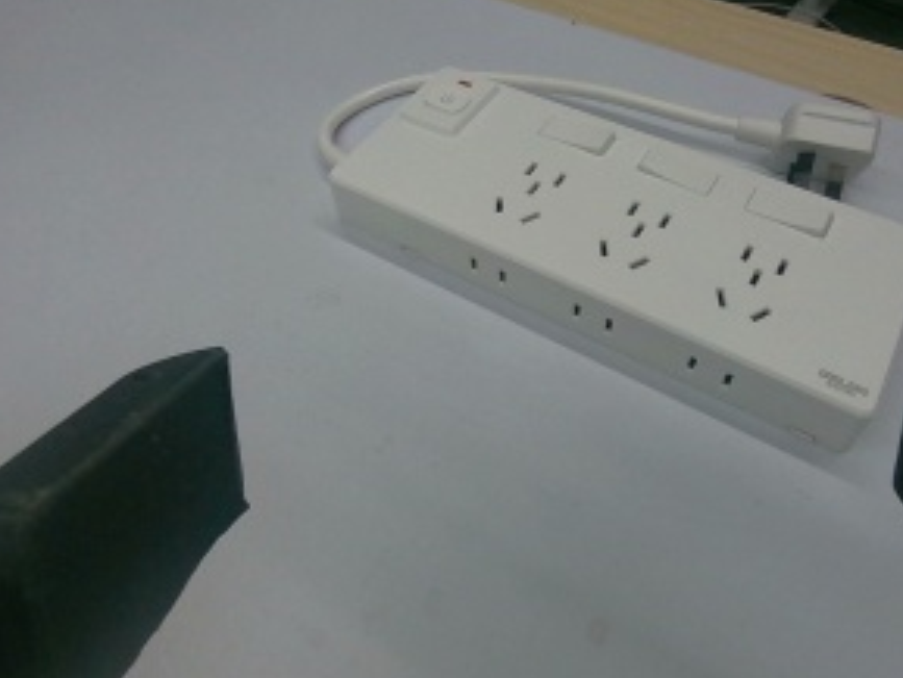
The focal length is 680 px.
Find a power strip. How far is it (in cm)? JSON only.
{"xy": [735, 279], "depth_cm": 23.1}
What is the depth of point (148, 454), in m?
0.070
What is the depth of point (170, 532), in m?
0.073
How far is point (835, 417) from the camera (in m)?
0.208
